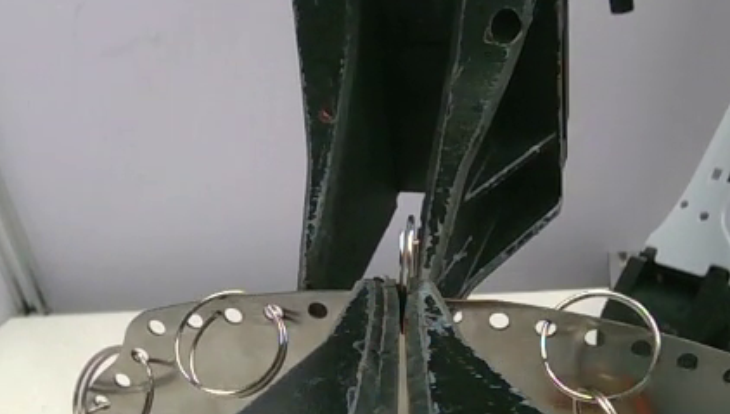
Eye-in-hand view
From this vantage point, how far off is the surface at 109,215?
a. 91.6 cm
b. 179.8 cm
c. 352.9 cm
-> a. 91.6 cm
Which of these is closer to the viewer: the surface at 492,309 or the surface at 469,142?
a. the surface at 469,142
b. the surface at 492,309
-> b. the surface at 492,309
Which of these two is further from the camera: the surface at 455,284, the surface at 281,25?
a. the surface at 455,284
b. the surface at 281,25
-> b. the surface at 281,25
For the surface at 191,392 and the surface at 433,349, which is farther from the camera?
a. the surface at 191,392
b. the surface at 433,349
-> a. the surface at 191,392
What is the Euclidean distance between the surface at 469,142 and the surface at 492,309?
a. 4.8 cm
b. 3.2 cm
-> a. 4.8 cm
